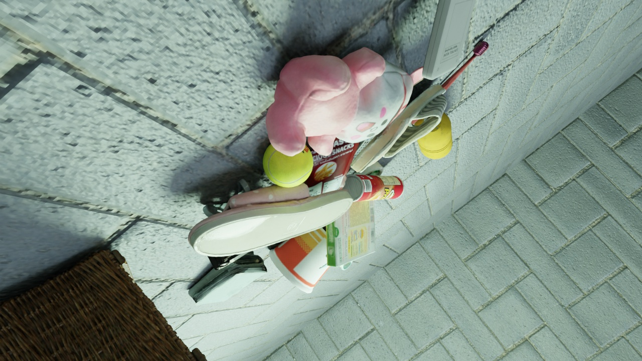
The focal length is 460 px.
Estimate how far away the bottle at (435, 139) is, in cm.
90.0
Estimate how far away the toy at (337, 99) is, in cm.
53.8
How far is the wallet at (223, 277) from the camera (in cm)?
88.8
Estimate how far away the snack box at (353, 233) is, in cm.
93.2
